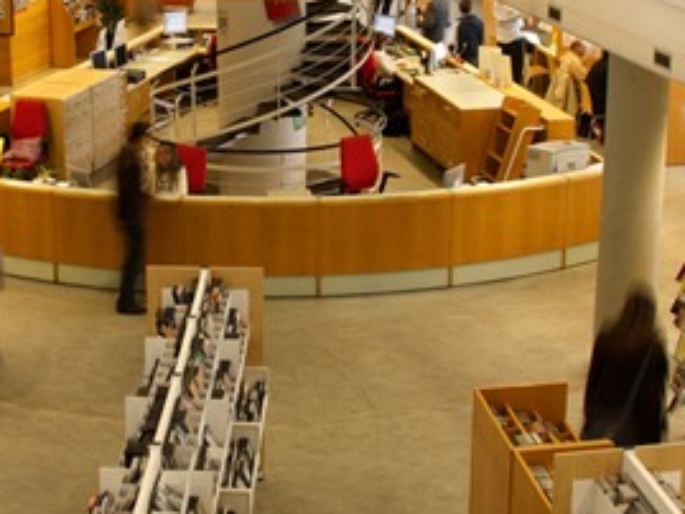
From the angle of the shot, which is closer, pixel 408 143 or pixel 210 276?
pixel 210 276

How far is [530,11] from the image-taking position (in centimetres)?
1223

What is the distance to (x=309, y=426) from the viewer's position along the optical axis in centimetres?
1284

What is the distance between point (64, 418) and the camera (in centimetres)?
1293

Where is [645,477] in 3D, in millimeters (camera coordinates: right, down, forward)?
(1636, 1190, 8640)

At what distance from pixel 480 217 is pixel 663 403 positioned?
5.61 metres

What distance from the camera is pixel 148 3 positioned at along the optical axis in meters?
28.7

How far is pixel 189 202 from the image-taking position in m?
15.8

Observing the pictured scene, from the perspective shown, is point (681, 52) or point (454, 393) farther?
point (454, 393)

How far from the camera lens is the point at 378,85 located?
22.2m

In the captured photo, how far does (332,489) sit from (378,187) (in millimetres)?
6475

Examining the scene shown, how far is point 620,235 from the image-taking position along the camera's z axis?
13.4 metres

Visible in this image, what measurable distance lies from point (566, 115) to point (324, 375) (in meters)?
6.36

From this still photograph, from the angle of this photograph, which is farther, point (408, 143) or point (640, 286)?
point (408, 143)

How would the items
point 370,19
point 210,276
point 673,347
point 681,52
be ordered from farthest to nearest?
1. point 370,19
2. point 673,347
3. point 210,276
4. point 681,52

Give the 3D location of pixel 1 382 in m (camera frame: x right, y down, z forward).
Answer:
(-2.97, 1.10, 13.65)

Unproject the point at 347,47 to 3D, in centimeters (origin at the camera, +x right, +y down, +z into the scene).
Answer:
(6, -242, 1817)

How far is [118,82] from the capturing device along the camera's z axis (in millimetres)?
19805

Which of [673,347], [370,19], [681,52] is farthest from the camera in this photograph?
[370,19]

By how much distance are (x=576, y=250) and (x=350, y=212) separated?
272cm

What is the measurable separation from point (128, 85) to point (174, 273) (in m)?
9.25

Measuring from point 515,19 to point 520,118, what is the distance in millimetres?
5837

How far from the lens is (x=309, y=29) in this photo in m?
18.1
